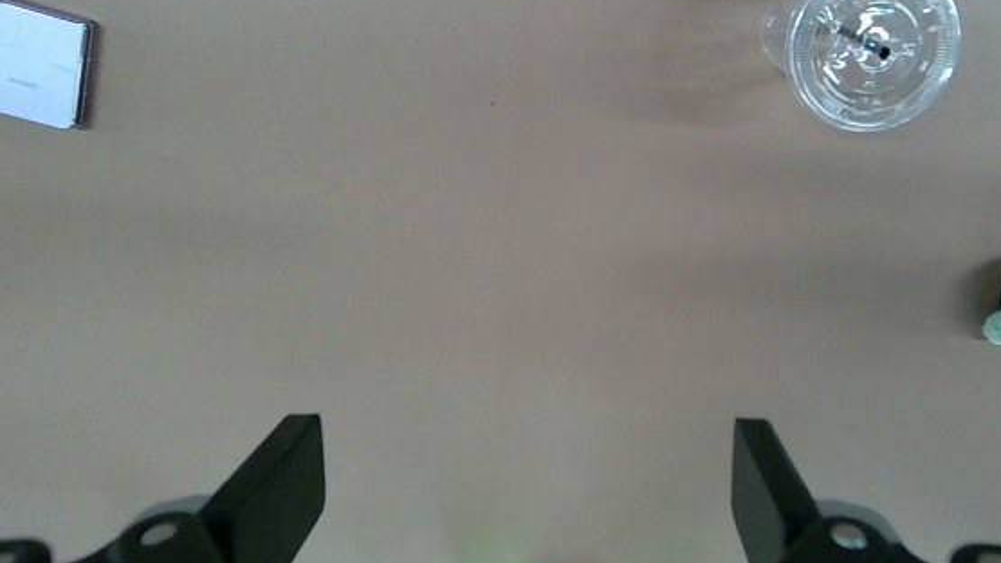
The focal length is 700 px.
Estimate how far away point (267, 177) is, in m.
0.562
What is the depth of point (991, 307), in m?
0.601
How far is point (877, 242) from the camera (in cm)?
58.4
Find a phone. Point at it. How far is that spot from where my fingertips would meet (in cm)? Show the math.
Where the fingertips would meet: at (535, 435), depth ≈ 16.4 cm
Phone: at (44, 64), depth ≈ 51.9 cm
Forward = object depth - fingertip depth = 51.9 - 16.4 = 35.5 cm
Right of the fingertips ≈ -39.3 cm
Down from the fingertips ≈ -14.8 cm
Distance = √(forward² + right² + down²) = √(35.5² + (-39.3)² + (-14.8)²) = 55.0 cm
